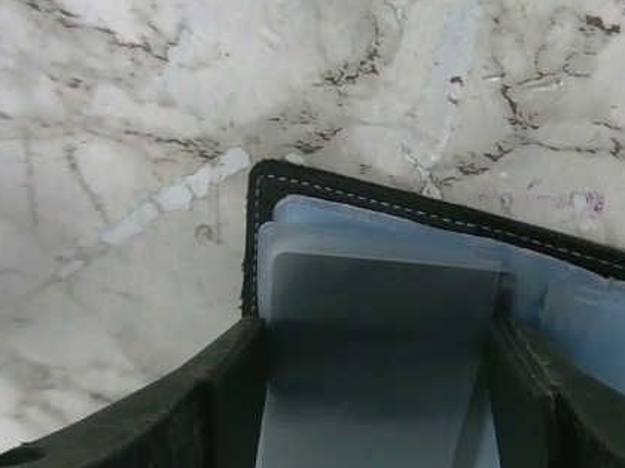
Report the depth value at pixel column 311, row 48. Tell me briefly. I'd say 5.9 inches.
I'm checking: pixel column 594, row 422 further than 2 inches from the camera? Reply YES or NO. YES.
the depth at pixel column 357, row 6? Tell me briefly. About 5.6 inches from the camera.
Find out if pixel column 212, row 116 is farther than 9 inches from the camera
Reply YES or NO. NO.
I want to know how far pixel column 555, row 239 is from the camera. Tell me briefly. I'd say 5.2 inches.
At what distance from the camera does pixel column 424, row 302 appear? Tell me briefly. I'd estimate 5.6 inches.
